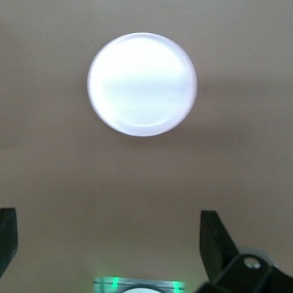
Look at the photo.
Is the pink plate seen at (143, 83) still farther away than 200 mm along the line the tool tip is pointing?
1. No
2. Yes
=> 2. Yes
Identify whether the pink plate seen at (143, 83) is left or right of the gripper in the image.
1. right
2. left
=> 1. right
